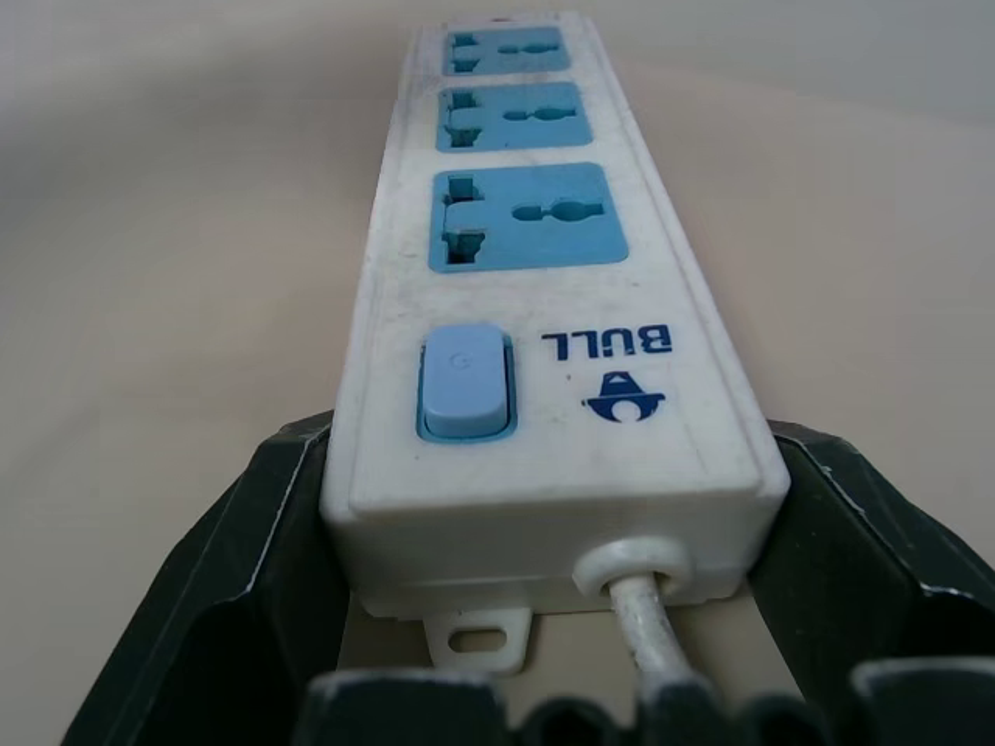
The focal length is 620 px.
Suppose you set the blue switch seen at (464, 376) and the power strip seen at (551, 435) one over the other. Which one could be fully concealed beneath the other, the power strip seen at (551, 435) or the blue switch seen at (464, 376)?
The blue switch.
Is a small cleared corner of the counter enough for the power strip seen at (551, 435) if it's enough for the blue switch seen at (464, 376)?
No.
